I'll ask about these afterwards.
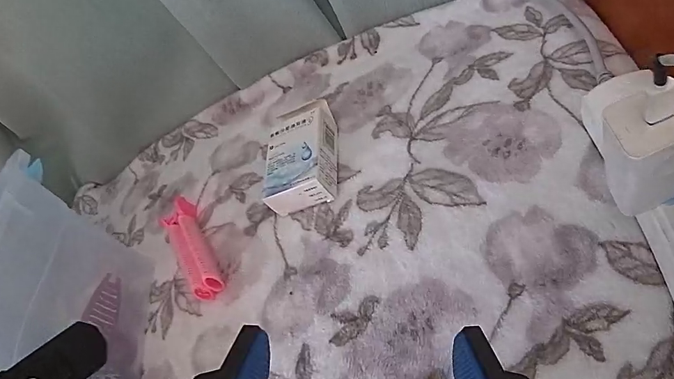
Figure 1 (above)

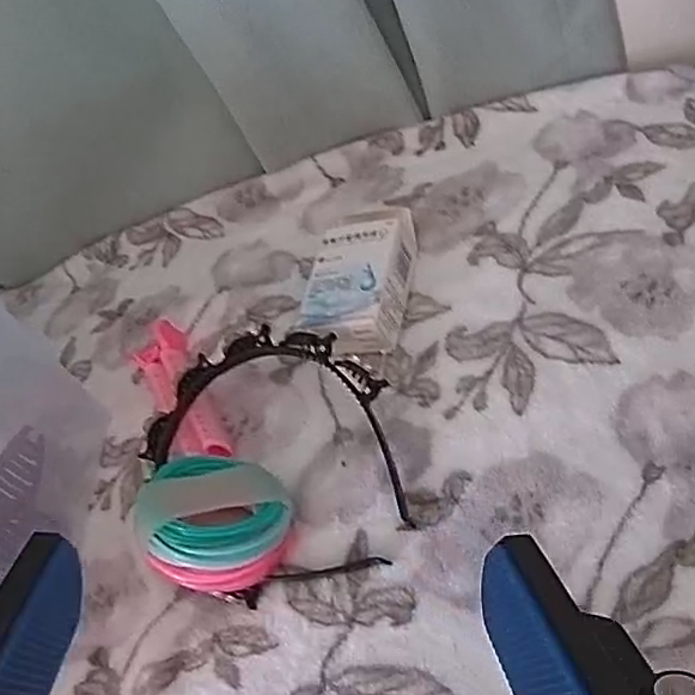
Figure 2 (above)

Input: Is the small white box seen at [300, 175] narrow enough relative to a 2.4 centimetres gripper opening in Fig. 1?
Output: No
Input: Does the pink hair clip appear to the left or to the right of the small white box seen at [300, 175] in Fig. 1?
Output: Left
